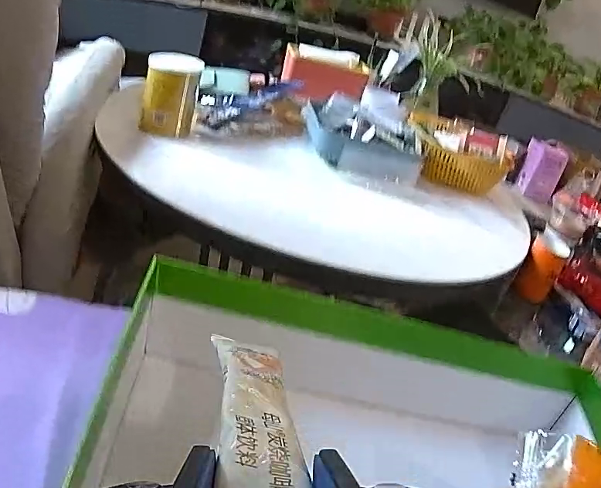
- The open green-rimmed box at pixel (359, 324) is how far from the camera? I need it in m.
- 0.302 metres from the camera.
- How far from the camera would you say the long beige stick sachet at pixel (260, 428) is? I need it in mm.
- Its depth is about 143 millimetres.
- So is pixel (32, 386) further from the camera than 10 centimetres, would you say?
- Yes.
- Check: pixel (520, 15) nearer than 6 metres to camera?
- Yes.
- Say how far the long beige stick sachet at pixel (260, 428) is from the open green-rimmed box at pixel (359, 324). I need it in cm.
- Straight line: 16.5 centimetres.
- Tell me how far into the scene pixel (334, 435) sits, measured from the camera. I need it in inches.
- Depth: 11.9 inches.
